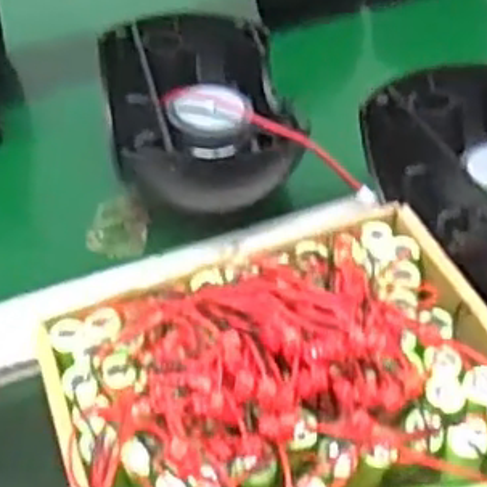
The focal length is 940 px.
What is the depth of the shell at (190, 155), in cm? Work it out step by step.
Opposite edges: (199, 13), (199, 220)
Physical size ≈ 10.7 cm
Size in the image = 220 - 13 = 207 px
Depth = focal length × physical size / size in the image = 940 × 10.7 / 207 = 48.6 cm
